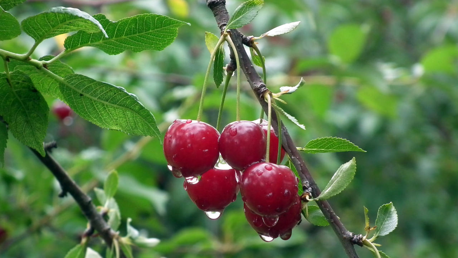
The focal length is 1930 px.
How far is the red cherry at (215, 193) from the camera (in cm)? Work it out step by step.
Edge pixels: (183, 186), (239, 186)
Physical size: about 1.9 cm
Size in the image = 239 - 183 = 56 px
Distance from the camera = focal length * physical size / size in the image = 1930 * 1.9 / 56 = 65.5 cm
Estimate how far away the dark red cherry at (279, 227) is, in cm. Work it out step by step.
Edge pixels: (245, 217), (301, 217)
Physical size: about 1.9 cm
Size in the image = 301 - 245 = 56 px
Distance from the camera = focal length * physical size / size in the image = 1930 * 1.9 / 56 = 65.5 cm
